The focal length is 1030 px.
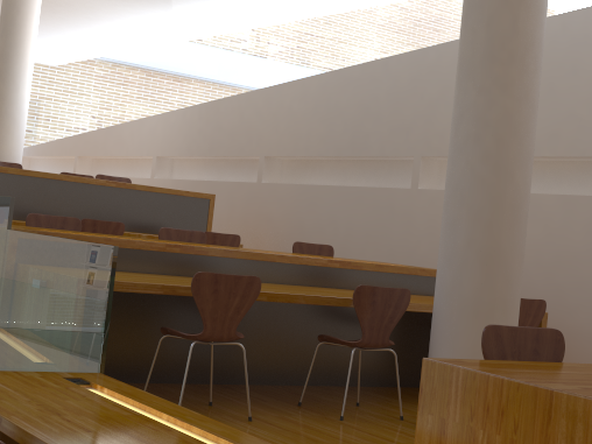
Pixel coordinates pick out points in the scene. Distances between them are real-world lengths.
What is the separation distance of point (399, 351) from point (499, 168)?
6.57 feet

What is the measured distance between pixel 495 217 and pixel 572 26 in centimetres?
258

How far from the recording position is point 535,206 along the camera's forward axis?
7.35m

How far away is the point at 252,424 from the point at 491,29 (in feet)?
7.49

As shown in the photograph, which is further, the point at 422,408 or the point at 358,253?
the point at 358,253

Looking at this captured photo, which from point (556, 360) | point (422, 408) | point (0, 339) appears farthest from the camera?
point (0, 339)

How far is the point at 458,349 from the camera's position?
5.23 metres

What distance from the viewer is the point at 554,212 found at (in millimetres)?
7219

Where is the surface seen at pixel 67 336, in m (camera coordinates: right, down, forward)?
(-0.97, 0.48, 4.34)

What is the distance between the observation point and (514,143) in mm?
5233

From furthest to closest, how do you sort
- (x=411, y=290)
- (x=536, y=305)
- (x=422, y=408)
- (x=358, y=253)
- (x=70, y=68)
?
(x=70, y=68)
(x=358, y=253)
(x=411, y=290)
(x=536, y=305)
(x=422, y=408)

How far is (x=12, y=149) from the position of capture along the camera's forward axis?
11.0 m

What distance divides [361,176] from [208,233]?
1.57 m

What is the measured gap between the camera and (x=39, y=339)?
168 inches

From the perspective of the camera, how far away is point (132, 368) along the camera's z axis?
5.69 m

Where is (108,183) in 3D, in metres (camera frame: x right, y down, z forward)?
(-1.59, -0.33, 8.69)

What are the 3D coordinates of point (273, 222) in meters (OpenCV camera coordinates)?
(-0.22, 0.00, 9.86)

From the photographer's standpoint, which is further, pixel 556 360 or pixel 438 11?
pixel 438 11

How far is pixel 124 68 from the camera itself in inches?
513

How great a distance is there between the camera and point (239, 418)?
503 cm

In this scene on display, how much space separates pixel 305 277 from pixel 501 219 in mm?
1587

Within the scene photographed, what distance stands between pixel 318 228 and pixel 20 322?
4.54 m
